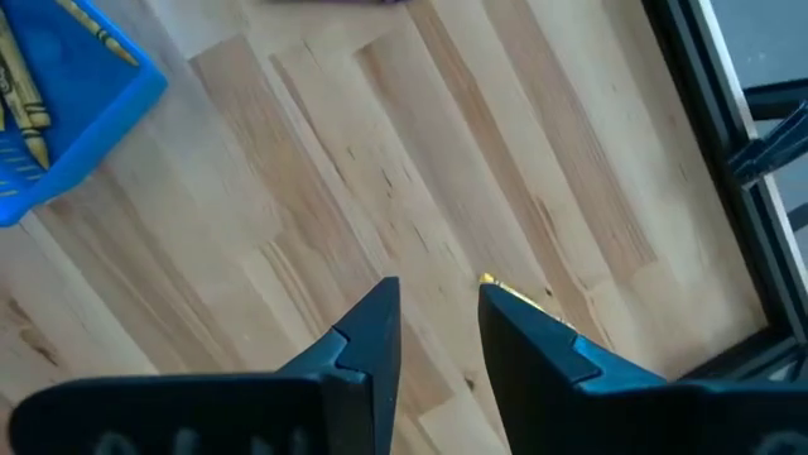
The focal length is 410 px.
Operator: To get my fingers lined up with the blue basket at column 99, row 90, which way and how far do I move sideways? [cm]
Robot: 19.7 cm left to line up with the blue basket at column 99, row 90.
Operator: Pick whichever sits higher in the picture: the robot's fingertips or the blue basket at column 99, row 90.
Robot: The blue basket at column 99, row 90 is higher in the picture.
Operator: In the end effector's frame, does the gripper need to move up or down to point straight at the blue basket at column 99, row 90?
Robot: For pointing at the blue basket at column 99, row 90, the required vertical shift in the gripper's frame is up.
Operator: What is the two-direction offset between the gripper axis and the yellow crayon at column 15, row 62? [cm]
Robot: To center the yellow crayon at column 15, row 62 on the tool axis, the gripper moves 23.3 cm left and 6.2 cm up.
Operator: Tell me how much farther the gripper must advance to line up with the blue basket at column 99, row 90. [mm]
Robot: Close to 159 mm.
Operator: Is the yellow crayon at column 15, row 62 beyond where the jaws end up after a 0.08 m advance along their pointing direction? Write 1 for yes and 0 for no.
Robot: 1
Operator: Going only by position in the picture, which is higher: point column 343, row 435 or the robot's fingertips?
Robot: The robot's fingertips are higher in the picture.
